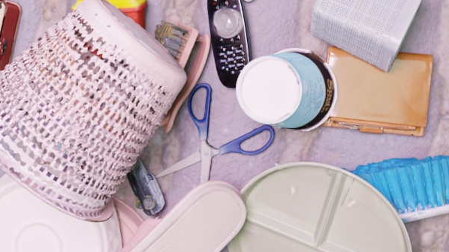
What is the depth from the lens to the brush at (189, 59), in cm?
90.2
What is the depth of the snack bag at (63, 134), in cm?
93.7
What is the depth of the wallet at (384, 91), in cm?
87.8
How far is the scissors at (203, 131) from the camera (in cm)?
91.8
